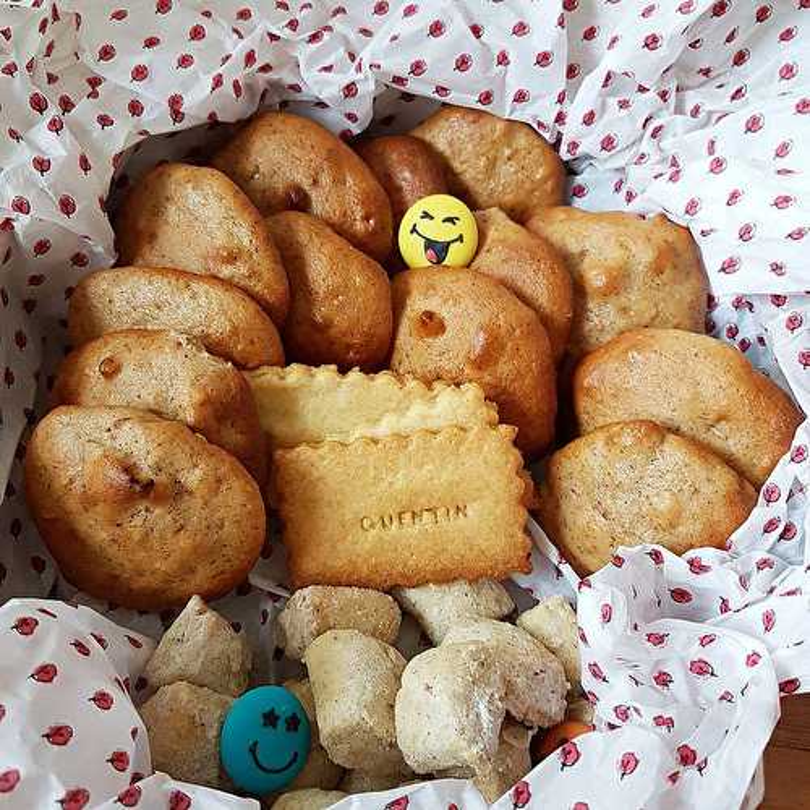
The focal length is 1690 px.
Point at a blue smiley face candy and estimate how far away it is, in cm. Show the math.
Location: (264, 739)
Edge pixels: (251, 792), (277, 687)
Span in the image = √((277 - 251)² + (792 - 687)²) = 108 px
True span ≈ 2.7 cm
Depth = focal length · true span / span in the image = 1690 · 2.7 / 108 = 42.2 cm
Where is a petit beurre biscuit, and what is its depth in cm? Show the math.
Location: (404, 507)
Edge pixels: (281, 514), (520, 501)
Span in the image = √((520 - 281)² + (514 - 501)²) = 239 px
True span ≈ 6.6 cm
Depth = focal length · true span / span in the image = 1690 · 6.6 / 239 = 46.7 cm
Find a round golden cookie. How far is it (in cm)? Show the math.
Location: (141, 507)
Edge pixels: (28, 449), (253, 562)
Span in the image = √((253 - 28)² + (562 - 449)²) = 252 px
True span ≈ 6.6 cm
Depth = focal length · true span / span in the image = 1690 · 6.6 / 252 = 44.3 cm
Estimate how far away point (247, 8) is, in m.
0.51
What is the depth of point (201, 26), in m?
0.50
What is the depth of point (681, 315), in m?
0.51
